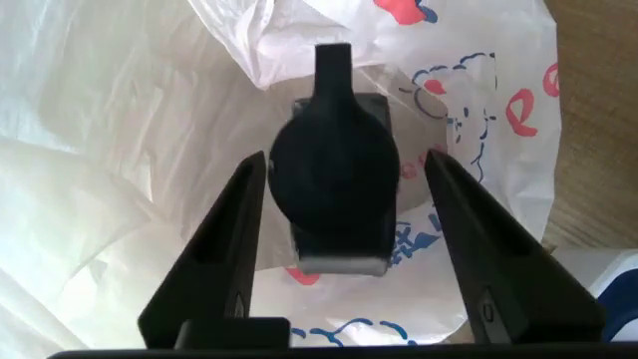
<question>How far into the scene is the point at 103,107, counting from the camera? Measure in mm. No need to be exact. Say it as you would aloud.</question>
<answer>Two hundred twenty-five millimetres.</answer>
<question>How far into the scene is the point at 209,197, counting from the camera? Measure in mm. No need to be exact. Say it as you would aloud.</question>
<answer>Two hundred thirty-two millimetres.</answer>
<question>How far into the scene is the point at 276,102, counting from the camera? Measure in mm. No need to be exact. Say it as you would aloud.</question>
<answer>Two hundred thirty-one millimetres.</answer>
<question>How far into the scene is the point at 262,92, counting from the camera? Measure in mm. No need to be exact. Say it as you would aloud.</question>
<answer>Two hundred thirty-three millimetres.</answer>
